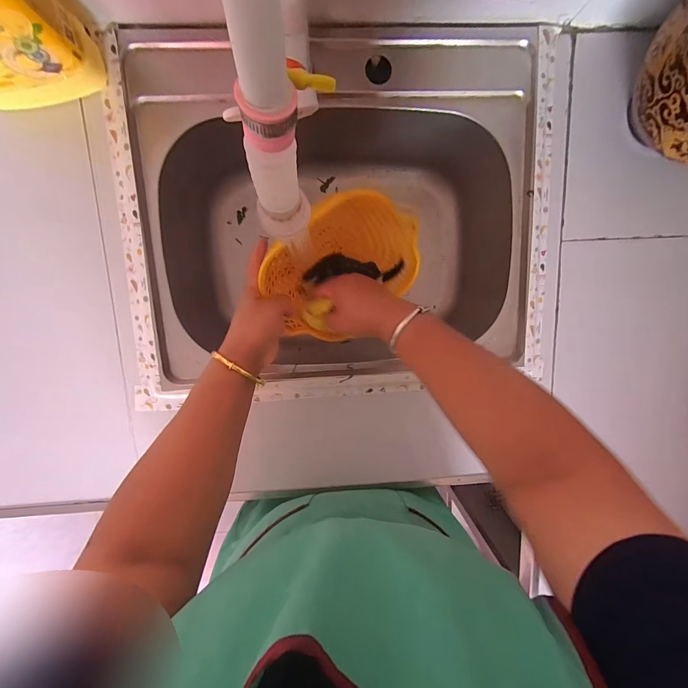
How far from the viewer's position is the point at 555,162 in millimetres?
431

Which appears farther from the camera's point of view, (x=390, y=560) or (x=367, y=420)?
(x=367, y=420)

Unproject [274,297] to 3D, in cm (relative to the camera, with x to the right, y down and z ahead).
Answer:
(-7.5, -5.1, 35.2)

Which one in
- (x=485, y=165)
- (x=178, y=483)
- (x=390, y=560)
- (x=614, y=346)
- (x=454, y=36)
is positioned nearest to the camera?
(x=390, y=560)

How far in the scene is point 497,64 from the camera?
399 millimetres

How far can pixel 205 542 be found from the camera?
28.5cm

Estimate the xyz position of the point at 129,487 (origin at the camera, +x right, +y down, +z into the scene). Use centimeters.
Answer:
(-17.6, 11.8, 26.7)

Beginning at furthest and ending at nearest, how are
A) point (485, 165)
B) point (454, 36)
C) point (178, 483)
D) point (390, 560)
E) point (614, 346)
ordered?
point (614, 346)
point (485, 165)
point (454, 36)
point (178, 483)
point (390, 560)

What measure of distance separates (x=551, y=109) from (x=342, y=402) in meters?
0.513

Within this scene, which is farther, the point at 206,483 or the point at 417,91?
the point at 417,91

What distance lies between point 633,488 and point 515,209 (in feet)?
1.163

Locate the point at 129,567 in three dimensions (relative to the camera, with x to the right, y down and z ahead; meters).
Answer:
(-0.156, 0.162, 0.235)

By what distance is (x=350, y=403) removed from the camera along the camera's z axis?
57.5 cm

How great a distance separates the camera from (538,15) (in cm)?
39.4

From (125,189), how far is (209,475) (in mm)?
359

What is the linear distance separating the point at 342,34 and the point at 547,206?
1.093 feet

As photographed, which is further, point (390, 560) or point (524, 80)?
point (524, 80)

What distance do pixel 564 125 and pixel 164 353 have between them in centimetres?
60.1

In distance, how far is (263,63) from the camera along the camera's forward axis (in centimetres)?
13.3

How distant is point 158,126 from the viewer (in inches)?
15.42

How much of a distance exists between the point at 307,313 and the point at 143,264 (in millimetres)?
214

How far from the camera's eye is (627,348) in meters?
0.629

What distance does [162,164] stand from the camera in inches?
15.59
